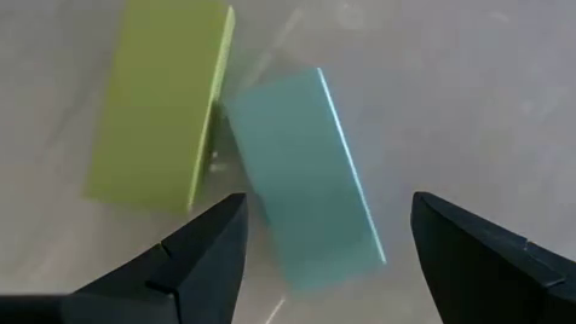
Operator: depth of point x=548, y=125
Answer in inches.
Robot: I'd estimate 5.1 in.
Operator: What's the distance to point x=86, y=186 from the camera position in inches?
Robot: I'd say 4.1 in.
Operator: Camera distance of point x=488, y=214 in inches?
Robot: 5.1 in, roughly.
